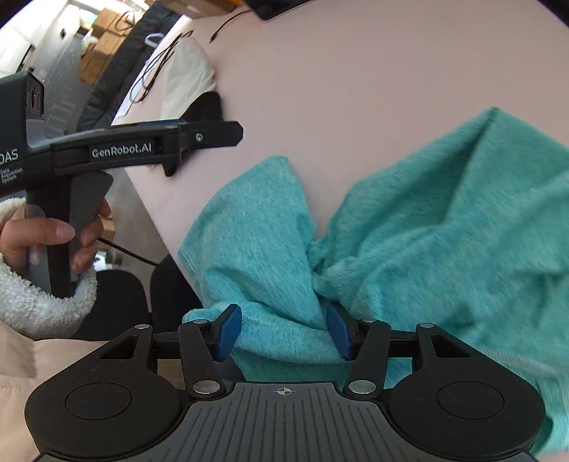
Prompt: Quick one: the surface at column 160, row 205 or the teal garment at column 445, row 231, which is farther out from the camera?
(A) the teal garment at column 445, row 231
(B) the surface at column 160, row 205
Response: B

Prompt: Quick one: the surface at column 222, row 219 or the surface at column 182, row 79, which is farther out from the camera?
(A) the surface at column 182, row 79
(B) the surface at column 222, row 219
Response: A

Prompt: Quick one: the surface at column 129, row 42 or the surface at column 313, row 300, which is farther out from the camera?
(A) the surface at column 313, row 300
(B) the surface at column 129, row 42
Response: B

